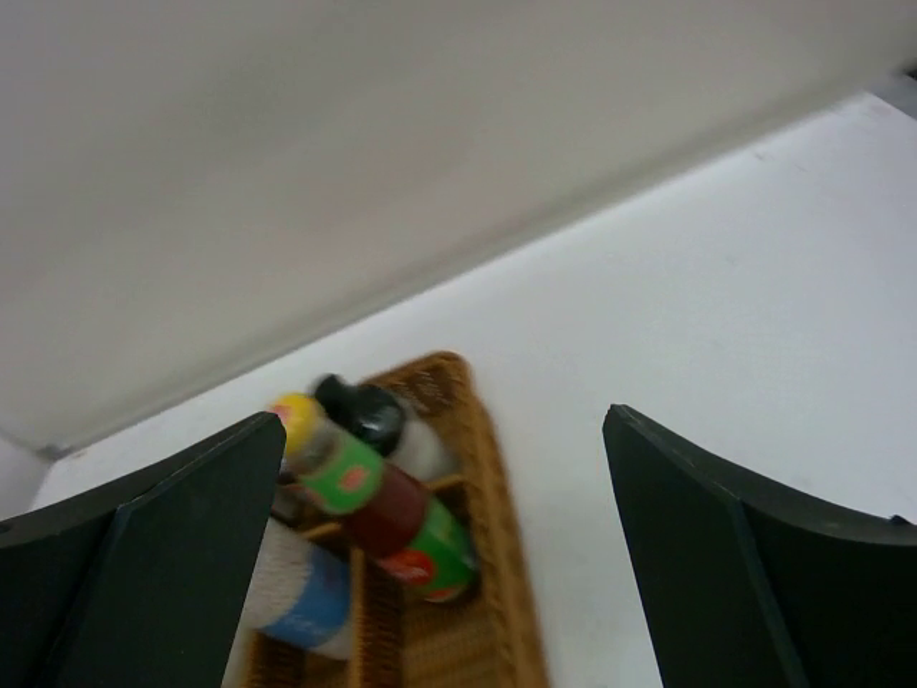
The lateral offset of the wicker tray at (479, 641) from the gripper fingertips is 17 mm to the right.
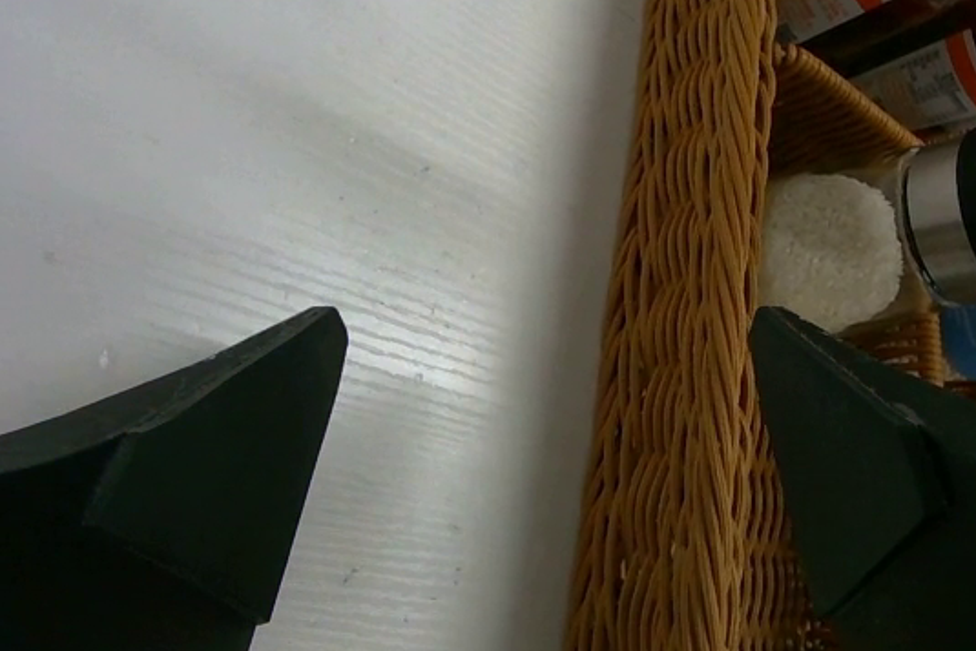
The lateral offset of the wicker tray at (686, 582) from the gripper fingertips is 33 mm to the right.
